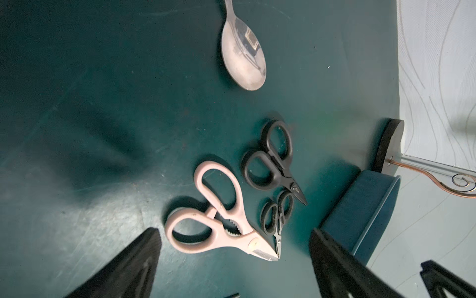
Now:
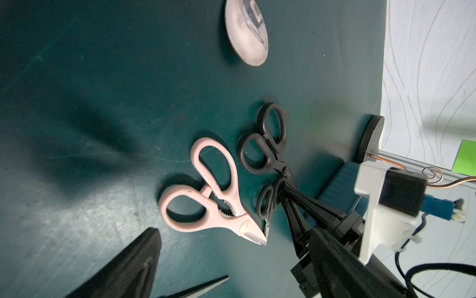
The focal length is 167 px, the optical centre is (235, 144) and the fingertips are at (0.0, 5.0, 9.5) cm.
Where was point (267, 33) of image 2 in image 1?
[265, 57]
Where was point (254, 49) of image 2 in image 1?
[252, 74]
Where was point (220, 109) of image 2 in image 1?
[222, 132]
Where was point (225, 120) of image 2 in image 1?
[227, 141]
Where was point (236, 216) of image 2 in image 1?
[244, 234]
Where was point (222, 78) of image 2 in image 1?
[222, 103]
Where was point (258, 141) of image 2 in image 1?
[263, 158]
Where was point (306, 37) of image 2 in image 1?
[307, 53]
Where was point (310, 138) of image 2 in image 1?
[319, 149]
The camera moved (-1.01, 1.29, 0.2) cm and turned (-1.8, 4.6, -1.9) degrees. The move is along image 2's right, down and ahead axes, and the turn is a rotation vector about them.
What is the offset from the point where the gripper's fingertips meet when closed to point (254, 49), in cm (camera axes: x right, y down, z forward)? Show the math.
In image 1: (252, 74)
Lens distortion: small, but non-square pixels can throw off triangulation
Estimated depth ≈ 12.6 cm
Right of the camera ≈ 1.5 cm
Down from the camera ≈ -6.7 cm
Offset = (right, down, depth) − fingertips = (1.5, -6.7, 12.6) − (0.0, 5.0, 9.5) = (1.5, -11.7, 3.1) cm
If I closed now, would that point be between the fingertips? no
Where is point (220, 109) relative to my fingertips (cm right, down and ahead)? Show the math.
In image 1: (222, 132)
Lens distortion: small, but non-square pixels can throw off triangulation
Estimated depth ≈ 14.1 cm
Right of the camera ≈ -1.3 cm
Down from the camera ≈ -2.8 cm
Offset = (right, down, depth) − fingertips = (-1.3, -2.8, 14.1) − (0.0, 5.0, 9.5) = (-1.3, -7.8, 4.6) cm
If I closed now, would that point be between the fingertips? no
